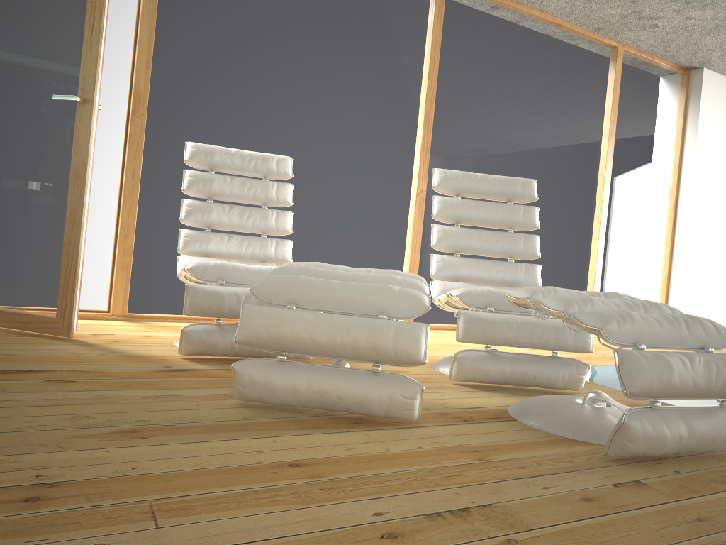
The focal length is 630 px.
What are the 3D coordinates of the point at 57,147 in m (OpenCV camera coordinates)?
(-1.30, -0.45, 2.68)

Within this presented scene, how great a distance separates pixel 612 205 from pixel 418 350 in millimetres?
4115

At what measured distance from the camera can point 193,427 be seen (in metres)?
1.61

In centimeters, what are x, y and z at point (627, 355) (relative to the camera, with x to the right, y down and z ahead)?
(70, 27, 166)

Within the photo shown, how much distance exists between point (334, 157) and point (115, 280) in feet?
4.95

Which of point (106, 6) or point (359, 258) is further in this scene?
point (359, 258)

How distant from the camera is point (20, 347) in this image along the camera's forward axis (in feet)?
7.89

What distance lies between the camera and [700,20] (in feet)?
15.3

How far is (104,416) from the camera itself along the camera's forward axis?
1.63 meters

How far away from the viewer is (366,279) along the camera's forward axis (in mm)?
2098

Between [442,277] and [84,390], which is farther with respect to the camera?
[442,277]

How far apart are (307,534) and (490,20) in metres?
4.24

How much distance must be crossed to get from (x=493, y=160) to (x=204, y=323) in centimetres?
284

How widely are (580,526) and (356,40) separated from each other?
11.2 ft

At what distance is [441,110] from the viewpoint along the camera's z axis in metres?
4.39

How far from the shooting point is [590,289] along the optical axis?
5.25 meters

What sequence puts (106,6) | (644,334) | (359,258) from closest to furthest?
(644,334), (106,6), (359,258)

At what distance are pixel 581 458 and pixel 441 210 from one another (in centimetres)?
169

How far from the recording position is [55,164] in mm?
2680

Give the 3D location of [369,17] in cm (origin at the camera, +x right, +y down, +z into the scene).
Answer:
(4, -152, 406)

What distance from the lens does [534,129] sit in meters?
4.84

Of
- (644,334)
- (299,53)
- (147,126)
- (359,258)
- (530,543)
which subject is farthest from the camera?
(359,258)

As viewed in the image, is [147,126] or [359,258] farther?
[359,258]
